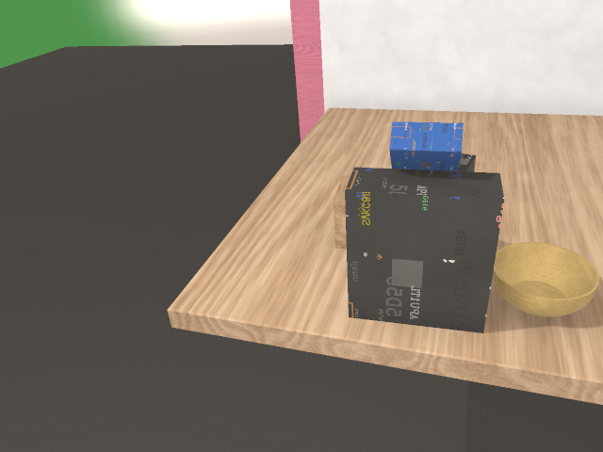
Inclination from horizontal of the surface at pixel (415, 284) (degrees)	90
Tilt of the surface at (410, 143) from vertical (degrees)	50
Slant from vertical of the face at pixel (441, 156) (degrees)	40
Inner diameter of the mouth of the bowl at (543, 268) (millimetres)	96
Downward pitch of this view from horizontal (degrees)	31
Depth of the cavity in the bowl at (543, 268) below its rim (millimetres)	37
